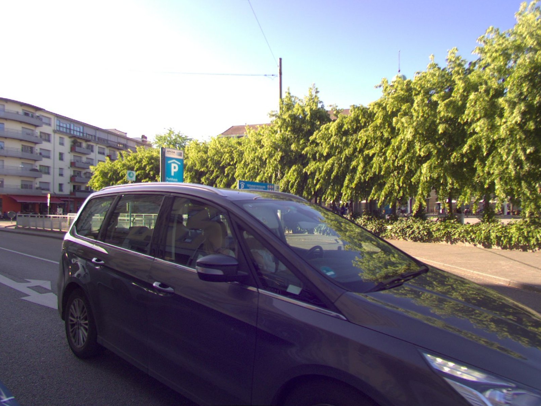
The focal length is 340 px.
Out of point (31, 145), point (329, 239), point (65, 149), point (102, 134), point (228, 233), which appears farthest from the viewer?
point (102, 134)

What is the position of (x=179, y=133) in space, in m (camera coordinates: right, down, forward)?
(-15.83, -11.60, 57.24)

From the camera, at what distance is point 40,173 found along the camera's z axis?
55.7 meters

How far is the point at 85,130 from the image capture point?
6576 centimetres

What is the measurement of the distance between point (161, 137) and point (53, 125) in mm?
23224

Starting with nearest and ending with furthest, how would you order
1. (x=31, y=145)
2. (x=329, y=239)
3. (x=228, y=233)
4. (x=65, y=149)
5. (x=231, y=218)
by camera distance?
(x=231, y=218)
(x=329, y=239)
(x=228, y=233)
(x=31, y=145)
(x=65, y=149)

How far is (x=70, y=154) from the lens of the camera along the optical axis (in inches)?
2435

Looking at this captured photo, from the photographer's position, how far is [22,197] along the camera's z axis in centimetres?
5188

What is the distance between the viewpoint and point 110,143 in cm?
7275

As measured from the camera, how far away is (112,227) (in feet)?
11.4

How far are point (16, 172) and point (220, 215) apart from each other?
61833mm

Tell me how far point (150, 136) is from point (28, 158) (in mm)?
20715

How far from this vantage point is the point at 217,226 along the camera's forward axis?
4.36m

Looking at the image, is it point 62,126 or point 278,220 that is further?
point 62,126

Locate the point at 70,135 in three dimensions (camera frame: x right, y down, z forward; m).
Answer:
(-38.17, -12.52, 61.85)

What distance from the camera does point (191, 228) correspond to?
120 inches

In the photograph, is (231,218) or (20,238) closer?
(231,218)

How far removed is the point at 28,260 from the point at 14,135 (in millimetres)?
52900

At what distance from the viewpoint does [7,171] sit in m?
49.0

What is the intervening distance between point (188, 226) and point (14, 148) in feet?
206

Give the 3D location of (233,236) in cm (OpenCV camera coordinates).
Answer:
(-49, 43, 441)

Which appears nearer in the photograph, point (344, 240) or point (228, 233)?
point (344, 240)

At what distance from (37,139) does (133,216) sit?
209 ft
